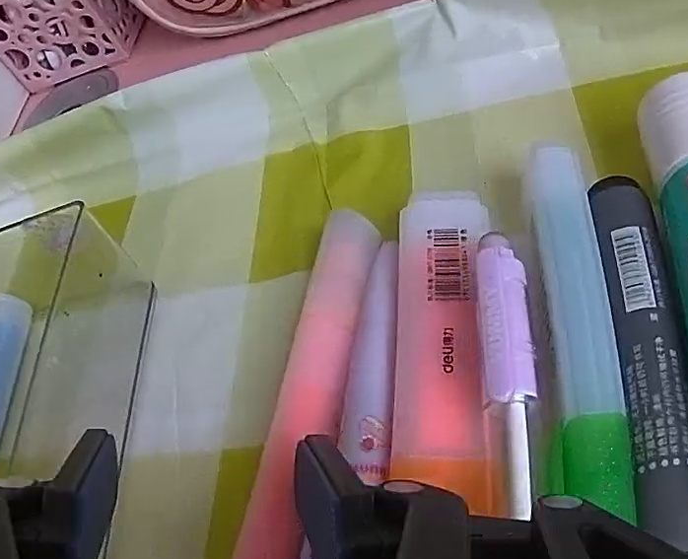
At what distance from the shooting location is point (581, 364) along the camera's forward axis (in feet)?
0.494

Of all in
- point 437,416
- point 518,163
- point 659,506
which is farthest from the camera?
point 518,163

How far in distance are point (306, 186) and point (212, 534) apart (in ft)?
0.386

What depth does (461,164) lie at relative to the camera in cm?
22.5

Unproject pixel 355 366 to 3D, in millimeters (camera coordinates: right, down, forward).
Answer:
(3, 21, 182)

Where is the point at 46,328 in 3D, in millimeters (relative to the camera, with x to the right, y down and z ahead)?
(-107, 18, 251)

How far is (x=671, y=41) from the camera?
0.216m

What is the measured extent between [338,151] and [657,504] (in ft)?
0.522

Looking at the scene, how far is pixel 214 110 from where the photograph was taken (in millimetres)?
266

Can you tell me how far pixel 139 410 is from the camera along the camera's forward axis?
0.214 metres

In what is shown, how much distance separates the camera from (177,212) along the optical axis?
0.260 meters

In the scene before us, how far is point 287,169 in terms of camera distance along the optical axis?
0.827 feet

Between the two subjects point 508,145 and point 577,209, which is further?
point 508,145

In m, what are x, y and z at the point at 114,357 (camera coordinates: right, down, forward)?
(-0.074, 0.026, 0.230)

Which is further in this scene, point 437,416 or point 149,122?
point 149,122

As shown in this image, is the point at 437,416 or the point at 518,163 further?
the point at 518,163

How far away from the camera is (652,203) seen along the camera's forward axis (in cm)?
19.0

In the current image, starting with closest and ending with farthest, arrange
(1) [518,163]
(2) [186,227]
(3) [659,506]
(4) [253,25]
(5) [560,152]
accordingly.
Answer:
(3) [659,506] < (5) [560,152] < (1) [518,163] < (2) [186,227] < (4) [253,25]

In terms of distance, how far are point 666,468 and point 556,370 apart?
3.4 cm

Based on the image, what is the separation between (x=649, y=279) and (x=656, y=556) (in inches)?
3.79

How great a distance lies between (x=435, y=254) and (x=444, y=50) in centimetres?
9.3

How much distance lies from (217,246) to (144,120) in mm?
65

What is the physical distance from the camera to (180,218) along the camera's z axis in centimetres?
25.8
